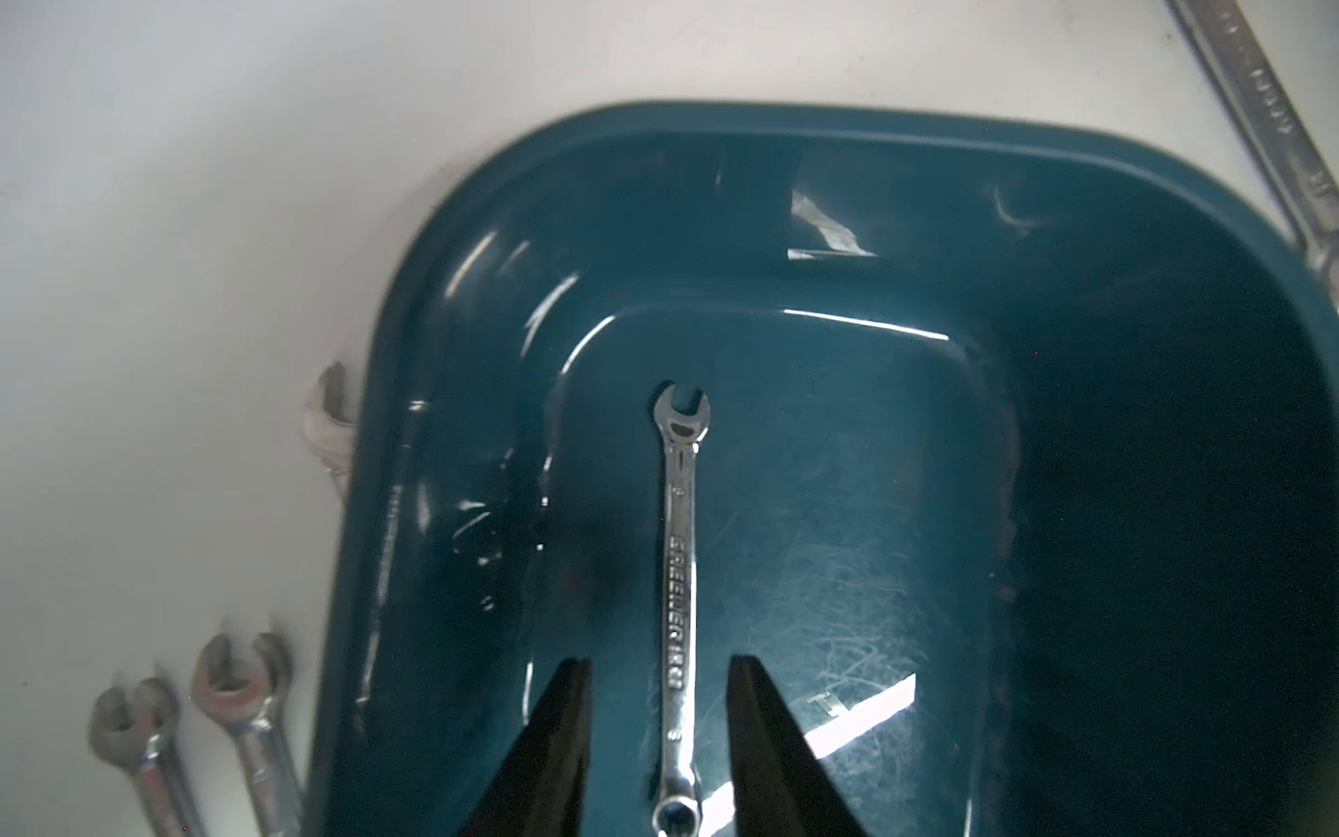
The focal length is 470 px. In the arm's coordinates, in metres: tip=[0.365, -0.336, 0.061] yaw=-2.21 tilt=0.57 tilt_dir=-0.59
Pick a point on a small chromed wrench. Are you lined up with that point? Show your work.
Small chromed wrench: at (685, 437)
Spot straight below the gripper: (668, 611)
Gap right in the picture ≈ 0.005 m
Gap up in the picture ≈ 0.046 m
Picture right, in the arm's axes = (cos(yaw), sin(yaw)) = (cos(-2.21), sin(-2.21)) = (-0.597, -0.803)
Picture up, in the arm's axes = (-sin(yaw), cos(yaw)) = (0.803, -0.597)
Move = gap right · picture right + gap up · picture up = 0.005 · (-0.597, -0.803) + 0.046 · (0.803, -0.597) = (0.034, -0.031) m
New position = tip + move = (0.365, -0.336) + (0.034, -0.031) = (0.399, -0.367) m
Distance to move = √(0.034² + (-0.031)²) = 0.046 m
Lined up (within 0.02 m)? 0.046 ≥ 0.02, so no
